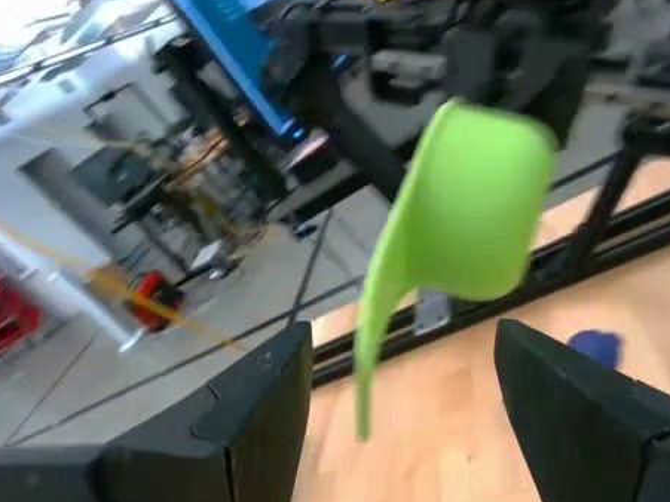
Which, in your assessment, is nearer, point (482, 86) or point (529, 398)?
point (529, 398)

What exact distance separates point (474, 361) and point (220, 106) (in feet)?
2.489

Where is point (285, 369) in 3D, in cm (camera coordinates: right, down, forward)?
(-0.8, 1.9, 7.7)

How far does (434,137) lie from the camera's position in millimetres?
155

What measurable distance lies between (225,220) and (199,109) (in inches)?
138.31

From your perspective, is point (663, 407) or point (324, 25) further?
point (324, 25)

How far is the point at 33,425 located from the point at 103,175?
209.1 cm

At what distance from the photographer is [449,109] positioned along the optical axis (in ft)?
0.533

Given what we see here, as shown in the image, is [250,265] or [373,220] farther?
[250,265]

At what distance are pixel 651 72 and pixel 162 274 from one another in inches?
172.17

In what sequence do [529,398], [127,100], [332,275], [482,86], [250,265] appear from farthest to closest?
[127,100], [250,265], [332,275], [482,86], [529,398]

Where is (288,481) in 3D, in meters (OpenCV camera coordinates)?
(-0.007, 0.035, 0.073)

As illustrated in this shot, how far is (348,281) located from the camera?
2801 millimetres

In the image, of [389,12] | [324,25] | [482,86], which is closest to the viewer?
[482,86]

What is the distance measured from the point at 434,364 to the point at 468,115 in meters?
0.495

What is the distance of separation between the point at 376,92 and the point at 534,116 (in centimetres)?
11.1

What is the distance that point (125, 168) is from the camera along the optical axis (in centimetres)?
400.5

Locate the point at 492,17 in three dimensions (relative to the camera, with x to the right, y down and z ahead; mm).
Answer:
(82, -122, 246)

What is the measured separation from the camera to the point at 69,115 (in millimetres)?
4718

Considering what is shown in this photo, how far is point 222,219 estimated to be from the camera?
175.32 inches

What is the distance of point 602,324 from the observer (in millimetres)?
491

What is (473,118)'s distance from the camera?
0.520 feet

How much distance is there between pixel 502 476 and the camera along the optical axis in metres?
0.436
